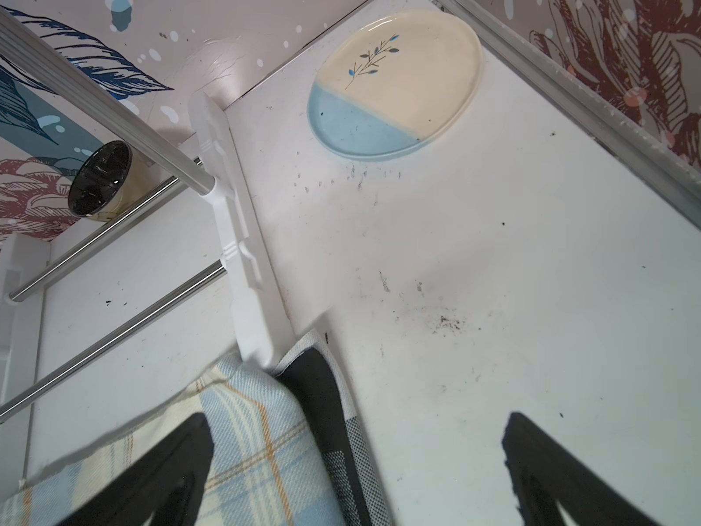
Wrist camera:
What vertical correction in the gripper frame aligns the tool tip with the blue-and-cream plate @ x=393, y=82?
Up by 11 centimeters

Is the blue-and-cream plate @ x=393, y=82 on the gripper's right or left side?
Right

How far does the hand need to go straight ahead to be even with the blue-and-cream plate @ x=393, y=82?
About 34 centimeters

